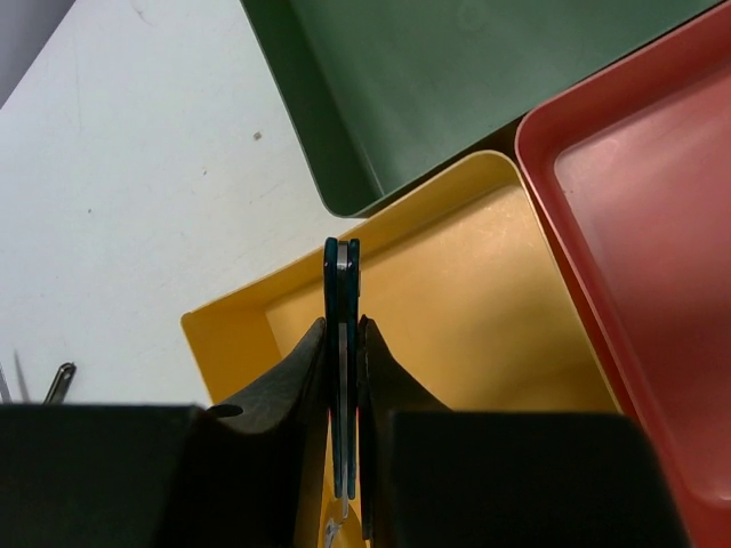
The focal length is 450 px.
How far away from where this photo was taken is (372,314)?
270 millimetres

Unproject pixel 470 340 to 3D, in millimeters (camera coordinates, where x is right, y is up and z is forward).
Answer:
(56, -32, 242)

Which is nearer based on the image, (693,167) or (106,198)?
(693,167)

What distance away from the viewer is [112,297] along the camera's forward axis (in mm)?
399

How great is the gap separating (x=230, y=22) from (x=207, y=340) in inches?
8.72

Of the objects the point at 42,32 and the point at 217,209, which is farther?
the point at 42,32

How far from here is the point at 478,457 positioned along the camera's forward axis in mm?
32

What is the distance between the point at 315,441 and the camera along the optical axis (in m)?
0.093

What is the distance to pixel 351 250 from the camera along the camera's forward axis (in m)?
0.109

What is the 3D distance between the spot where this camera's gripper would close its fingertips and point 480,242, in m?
0.114

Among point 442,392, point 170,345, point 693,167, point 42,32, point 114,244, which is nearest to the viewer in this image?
point 693,167

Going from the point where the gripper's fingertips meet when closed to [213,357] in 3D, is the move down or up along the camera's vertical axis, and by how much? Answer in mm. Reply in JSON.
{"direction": "down", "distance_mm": 28}

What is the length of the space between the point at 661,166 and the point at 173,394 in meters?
0.367

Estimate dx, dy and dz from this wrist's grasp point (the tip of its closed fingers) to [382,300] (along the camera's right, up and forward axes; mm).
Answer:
(16, 5, 116)

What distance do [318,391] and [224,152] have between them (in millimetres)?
271

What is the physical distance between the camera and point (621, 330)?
0.206 m

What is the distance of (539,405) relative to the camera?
22.7 cm

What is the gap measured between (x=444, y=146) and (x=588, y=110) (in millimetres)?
76

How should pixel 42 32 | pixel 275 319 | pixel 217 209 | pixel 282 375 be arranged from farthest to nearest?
1. pixel 42 32
2. pixel 217 209
3. pixel 275 319
4. pixel 282 375

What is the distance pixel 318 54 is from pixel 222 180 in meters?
0.113

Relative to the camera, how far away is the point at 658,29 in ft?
0.629

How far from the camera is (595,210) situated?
20.8 centimetres

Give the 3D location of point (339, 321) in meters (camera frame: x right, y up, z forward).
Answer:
(-0.007, -0.010, 0.115)

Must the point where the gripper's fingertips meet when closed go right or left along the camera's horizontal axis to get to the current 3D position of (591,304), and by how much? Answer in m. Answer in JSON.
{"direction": "right", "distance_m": 0.089}

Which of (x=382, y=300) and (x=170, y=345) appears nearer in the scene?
(x=382, y=300)

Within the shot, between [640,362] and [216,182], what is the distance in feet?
0.944

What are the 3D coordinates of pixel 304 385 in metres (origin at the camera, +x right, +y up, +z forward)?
(-0.012, -0.021, 0.090)
